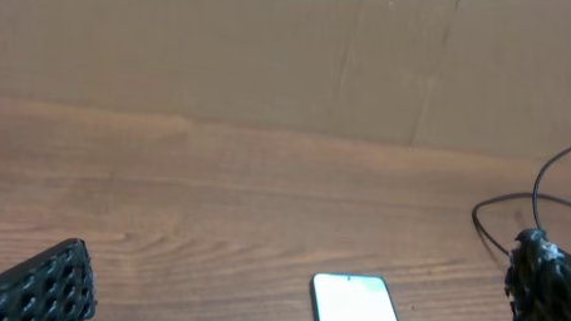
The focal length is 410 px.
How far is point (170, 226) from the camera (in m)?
0.43
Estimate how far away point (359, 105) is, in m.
0.66
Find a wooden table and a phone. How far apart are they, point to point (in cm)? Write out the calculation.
Wooden table: at (201, 192), depth: about 49.0 cm
Phone: at (355, 306), depth: about 37.5 cm
Offset across the image: about 18.7 cm
Depth offset = 49.0 - 37.5 = 11.5 cm
Straight-line distance = sqrt(offset across the image^2 + depth offset^2) = sqrt(18.7^2 + 11.5^2) = 22.0 cm
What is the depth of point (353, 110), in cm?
66.2
